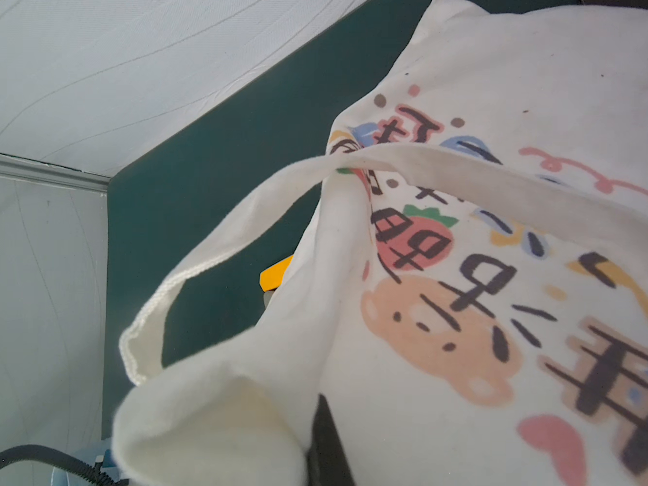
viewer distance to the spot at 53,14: 33.0 cm.
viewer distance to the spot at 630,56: 22.5 cm.
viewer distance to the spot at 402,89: 29.5 cm.
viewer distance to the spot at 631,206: 21.4 cm.
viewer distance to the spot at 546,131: 24.1 cm.
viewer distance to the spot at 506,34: 26.7 cm.
